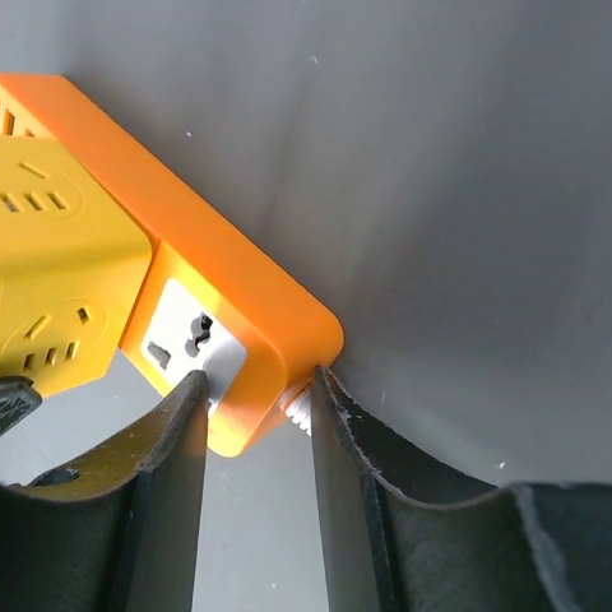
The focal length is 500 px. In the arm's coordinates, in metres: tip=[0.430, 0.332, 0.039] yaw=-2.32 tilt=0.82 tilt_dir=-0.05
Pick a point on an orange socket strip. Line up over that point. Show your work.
Orange socket strip: pixel (281, 334)
Where the gripper would land: (261, 378)
Offset right in the image ≈ 0.011 m
Offset up in the image ≈ 0.018 m
Image right, in the arm's axes = (cos(yaw), sin(yaw)) = (cos(-2.32), sin(-2.32)) = (-0.681, -0.732)
Image up, in the arm's axes = (-sin(yaw), cos(yaw)) = (0.732, -0.681)
Move = offset right × image right + offset up × image up = 0.011 × (-0.681, -0.732) + 0.018 × (0.732, -0.681) = (0.006, -0.020) m
New position = tip + move = (0.430, 0.332) + (0.006, -0.020) = (0.436, 0.312) m
Length of the move = √(0.006² + (-0.020)²) = 0.021 m
Already lined up (within 0.02 m)? 0.021 ≥ 0.02, so no
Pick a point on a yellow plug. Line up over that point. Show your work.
Yellow plug: pixel (7, 267)
Where the gripper would land: (261, 378)
Offset right in the image ≈ -0.028 m
Offset up in the image ≈ 0.039 m
Image right, in the arm's axes = (cos(yaw), sin(yaw)) = (cos(-2.32), sin(-2.32)) = (-0.681, -0.732)
Image up, in the arm's axes = (-sin(yaw), cos(yaw)) = (0.732, -0.681)
Move = offset right × image right + offset up × image up = -0.028 × (-0.681, -0.732) + 0.039 × (0.732, -0.681) = (0.048, -0.006) m
New position = tip + move = (0.430, 0.332) + (0.048, -0.006) = (0.478, 0.326) m
Length of the move = √(0.048² + (-0.006)²) = 0.048 m
Already lined up (within 0.02 m)? 0.048 ≥ 0.02, so no
